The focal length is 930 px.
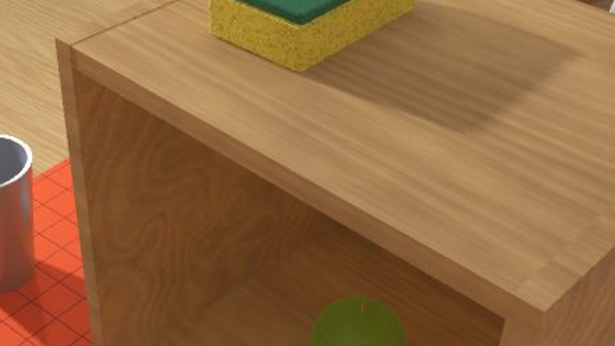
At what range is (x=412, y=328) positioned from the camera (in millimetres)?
681

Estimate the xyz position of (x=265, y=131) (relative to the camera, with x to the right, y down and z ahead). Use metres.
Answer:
(-0.019, -0.019, 0.417)

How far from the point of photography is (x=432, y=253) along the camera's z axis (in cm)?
35.9

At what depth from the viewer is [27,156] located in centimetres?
67.1

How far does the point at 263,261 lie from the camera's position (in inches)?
28.17

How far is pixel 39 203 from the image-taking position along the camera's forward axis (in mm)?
793

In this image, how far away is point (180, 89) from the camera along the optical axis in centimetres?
44.3

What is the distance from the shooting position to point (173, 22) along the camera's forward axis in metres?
0.498

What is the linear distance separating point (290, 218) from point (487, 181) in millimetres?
336

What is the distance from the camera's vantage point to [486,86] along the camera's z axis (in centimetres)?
45.7

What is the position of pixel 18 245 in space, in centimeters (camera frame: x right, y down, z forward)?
(-21.6, 5.4, 67.9)

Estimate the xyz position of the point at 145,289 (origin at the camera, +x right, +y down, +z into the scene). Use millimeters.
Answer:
(-108, 78, 615)

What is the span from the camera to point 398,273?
72.7cm

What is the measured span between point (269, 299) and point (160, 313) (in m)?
0.092
